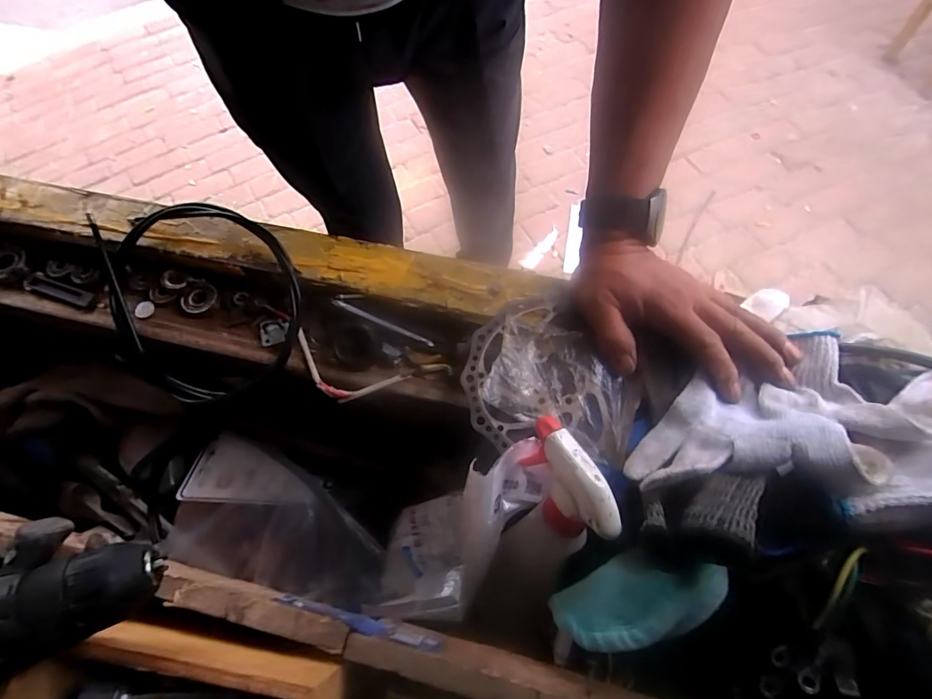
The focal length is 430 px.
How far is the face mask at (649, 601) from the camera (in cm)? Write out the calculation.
Edges: (556, 626), (726, 568)
Physical size ~ 11.0 cm
Size in pixels = sqrt((726 - 556)**2 + (626 - 568)**2) = 180 px
Depth = focal length * physical size / size in pixels = 430 * 11.0 / 180 = 26.3 cm
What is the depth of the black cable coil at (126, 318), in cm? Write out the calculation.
Edges: (109, 304), (300, 304)
Physical size ~ 18.2 cm
Size in pixels = 300 - 109 = 191 px
Depth = focal length * physical size / size in pixels = 430 * 18.2 / 191 = 41.0 cm
